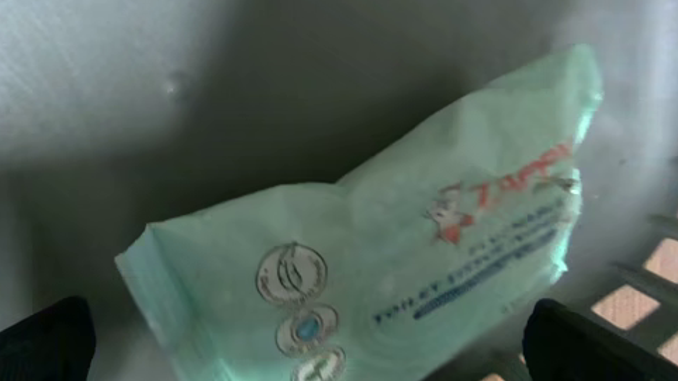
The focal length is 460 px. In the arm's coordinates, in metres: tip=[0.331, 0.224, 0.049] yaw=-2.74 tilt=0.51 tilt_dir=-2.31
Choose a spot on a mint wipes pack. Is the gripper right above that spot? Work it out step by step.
Mint wipes pack: at (317, 288)
Going straight down, the gripper lands at: (300, 323)
Error right in the picture: about 0.004 m
Error up in the picture: about 0.008 m
Picture right, in the arm's axes = (cos(yaw), sin(yaw)) = (cos(-2.74), sin(-2.74)) = (-0.920, -0.391)
Picture up, in the arm's axes = (-sin(yaw), cos(yaw)) = (0.391, -0.920)
Move = error right * picture right + error up * picture up = 0.004 * (-0.920, -0.391) + 0.008 * (0.391, -0.920) = (-0.001, -0.009) m
New position = tip + move = (0.331, 0.224) + (-0.001, -0.009) = (0.330, 0.215) m
Distance to move = sqrt((-0.001)^2 + (-0.009)^2) = 0.009 m
Lined up (within 0.02 m)? 0.009 < 0.02, so yes
